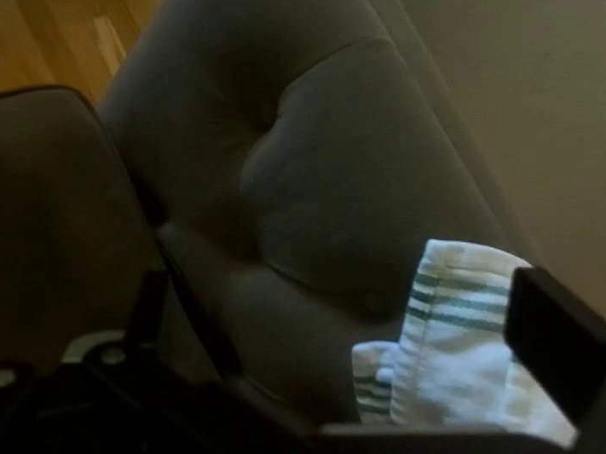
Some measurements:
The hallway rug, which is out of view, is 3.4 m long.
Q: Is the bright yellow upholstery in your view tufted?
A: The upholstery is tufted, but it is a dark grey-brown rather than bright yellow.
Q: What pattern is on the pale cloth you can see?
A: Green stripes
Q: Estimate how far from the lens the spot at pixel column 382, row 59 is. Tell me briefly.
A: 44.5cm, roughly.
Q: Guess how far the spot at pixel column 594, row 278 is from the lens. Tell me briefly.
A: Roughly 161.7cm from the viewpoint.
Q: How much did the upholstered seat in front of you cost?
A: Can't tell from a photo
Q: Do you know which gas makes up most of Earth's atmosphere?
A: Nitrogen
Q: How far does the green-striped towel at pixel column 452, row 354 lie from the point of view of this shot? Answer in a sentence.
A: It's roughly 41.6cm from the lens.
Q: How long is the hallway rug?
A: The hallway rug is 3.4 m long.
